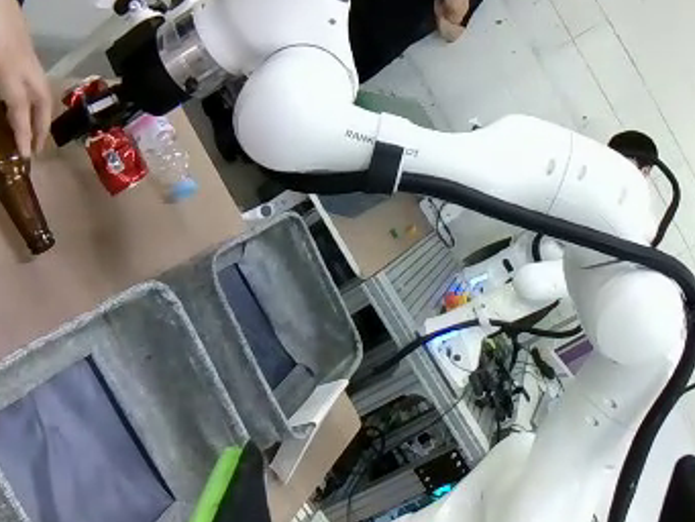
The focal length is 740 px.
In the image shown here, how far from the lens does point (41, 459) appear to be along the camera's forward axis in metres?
0.561

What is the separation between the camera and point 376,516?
214.0 centimetres

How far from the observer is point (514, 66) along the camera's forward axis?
125.25 inches

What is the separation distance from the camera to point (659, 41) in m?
2.975

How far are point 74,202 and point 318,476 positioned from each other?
454mm

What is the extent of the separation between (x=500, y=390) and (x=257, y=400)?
4.870 ft

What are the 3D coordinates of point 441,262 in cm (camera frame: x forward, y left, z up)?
(246.1, -31.3, -0.3)

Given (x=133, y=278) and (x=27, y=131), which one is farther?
(x=133, y=278)

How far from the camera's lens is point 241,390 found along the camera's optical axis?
74.9cm

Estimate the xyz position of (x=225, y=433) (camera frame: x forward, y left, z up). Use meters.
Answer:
(0.671, 0.116, -0.159)

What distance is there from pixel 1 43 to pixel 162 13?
0.607 feet

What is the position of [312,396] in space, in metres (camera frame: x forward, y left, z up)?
(0.890, 0.043, -0.164)

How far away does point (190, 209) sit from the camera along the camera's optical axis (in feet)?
3.242

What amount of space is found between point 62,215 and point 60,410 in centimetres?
23.1

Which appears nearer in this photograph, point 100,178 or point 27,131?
point 27,131

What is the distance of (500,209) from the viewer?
603 mm

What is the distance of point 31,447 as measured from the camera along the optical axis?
55.8cm

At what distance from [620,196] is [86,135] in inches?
21.47

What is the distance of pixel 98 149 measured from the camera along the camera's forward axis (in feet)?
2.621

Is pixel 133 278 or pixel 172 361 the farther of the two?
pixel 133 278

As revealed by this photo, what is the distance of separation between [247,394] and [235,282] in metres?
0.253
